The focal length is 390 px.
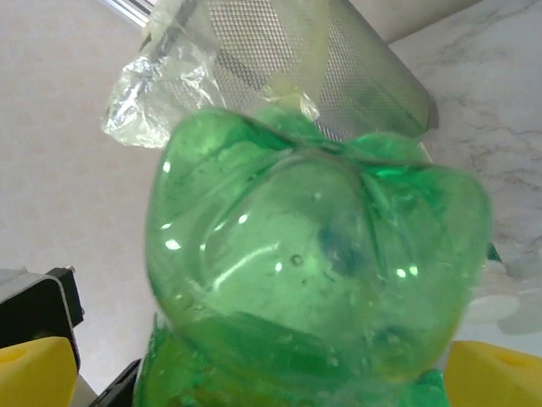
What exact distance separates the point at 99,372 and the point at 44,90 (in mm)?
486

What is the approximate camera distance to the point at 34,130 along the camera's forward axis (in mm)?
621

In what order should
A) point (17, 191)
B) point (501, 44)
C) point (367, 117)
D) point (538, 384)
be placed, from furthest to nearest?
point (17, 191) > point (501, 44) > point (367, 117) > point (538, 384)

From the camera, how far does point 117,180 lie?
69.4cm

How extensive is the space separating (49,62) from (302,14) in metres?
0.524

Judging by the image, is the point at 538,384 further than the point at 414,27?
No

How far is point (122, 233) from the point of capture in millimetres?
694

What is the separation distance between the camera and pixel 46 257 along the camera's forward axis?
624mm

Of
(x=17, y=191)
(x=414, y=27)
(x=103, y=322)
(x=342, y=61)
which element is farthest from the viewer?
(x=103, y=322)

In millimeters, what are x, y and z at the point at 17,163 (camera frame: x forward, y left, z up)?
(606, 402, 64)

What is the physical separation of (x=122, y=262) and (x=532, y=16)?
2.192ft

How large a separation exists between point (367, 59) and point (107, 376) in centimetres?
65.1

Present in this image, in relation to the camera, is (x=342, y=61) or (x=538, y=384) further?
(x=342, y=61)

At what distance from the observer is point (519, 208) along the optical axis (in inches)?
12.48

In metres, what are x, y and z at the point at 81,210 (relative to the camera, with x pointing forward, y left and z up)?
(0.657, 0.323, -0.012)

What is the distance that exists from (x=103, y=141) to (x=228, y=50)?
0.483 m

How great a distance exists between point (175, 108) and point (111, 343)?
0.529m

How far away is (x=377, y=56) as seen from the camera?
0.372 metres

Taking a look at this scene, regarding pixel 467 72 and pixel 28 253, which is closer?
pixel 467 72

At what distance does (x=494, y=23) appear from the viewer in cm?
43.1

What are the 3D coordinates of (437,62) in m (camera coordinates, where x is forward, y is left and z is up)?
(0.477, -0.200, 0.169)

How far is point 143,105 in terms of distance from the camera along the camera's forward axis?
0.305 metres

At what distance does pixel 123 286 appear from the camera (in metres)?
0.692
